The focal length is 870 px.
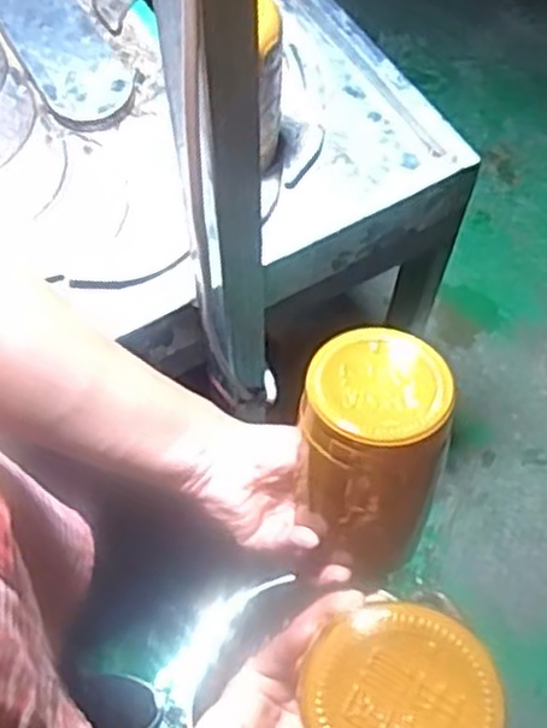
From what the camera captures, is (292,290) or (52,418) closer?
(52,418)

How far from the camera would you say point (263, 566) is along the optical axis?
1289 millimetres

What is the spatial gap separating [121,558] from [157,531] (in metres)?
0.07

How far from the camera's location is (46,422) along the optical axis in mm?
482

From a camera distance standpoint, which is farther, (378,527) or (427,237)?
(427,237)

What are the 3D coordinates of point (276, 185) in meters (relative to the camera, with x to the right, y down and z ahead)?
(0.001, -0.167, 0.826)

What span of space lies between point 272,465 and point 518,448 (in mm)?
982

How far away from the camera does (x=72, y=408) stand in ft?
1.57

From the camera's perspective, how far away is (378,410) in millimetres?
446

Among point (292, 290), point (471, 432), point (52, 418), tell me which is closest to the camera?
point (52, 418)

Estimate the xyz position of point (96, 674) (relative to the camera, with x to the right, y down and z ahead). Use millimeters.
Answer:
(-257, 452, 1227)

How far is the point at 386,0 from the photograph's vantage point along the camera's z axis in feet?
6.22

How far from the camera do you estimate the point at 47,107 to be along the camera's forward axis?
2.820ft

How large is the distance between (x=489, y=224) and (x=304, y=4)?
81.3 centimetres

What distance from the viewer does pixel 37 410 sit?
47.7 cm

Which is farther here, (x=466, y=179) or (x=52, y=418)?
(x=466, y=179)

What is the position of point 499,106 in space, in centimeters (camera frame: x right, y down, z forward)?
(45.1, -51.7, 180.7)

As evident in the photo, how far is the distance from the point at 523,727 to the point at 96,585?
25.50 inches

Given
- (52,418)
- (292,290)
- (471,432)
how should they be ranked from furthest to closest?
(471,432) > (292,290) > (52,418)

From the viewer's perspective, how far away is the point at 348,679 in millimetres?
332

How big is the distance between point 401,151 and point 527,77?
1.11m

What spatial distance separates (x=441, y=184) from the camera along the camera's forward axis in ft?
2.73

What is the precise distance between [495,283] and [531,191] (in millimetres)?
227
